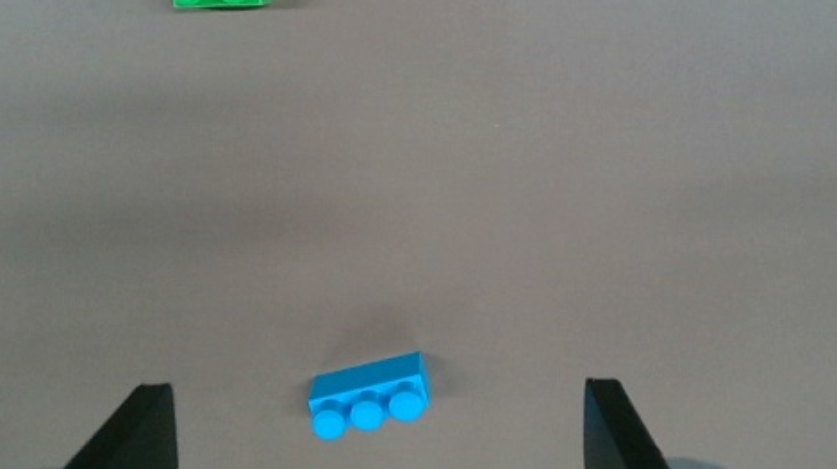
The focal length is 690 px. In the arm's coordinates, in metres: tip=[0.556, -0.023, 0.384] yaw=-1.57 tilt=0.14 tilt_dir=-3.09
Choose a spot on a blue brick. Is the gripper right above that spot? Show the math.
Blue brick: at (370, 398)
Where the gripper would land: (409, 101)
Gap right in the image: about -0.035 m
Gap up in the image: about -0.234 m
Image right, in the arm's axes = (cos(yaw), sin(yaw)) = (cos(-1.57), sin(-1.57)) = (0.001, -1.000)
Image up, in the arm's axes = (-sin(yaw), cos(yaw)) = (1.000, 0.001)
Move = gap right * image right + gap up * image up = -0.035 * (0.001, -1.000) + (-0.234) * (1.000, 0.001) = (-0.234, 0.035) m
New position = tip + move = (0.556, -0.023) + (-0.234, 0.035) = (0.322, 0.012) m
Distance to move = sqrt((-0.234)^2 + 0.035^2) = 0.237 m
Lined up (within 0.02 m)? 0.237 >= 0.02, so no
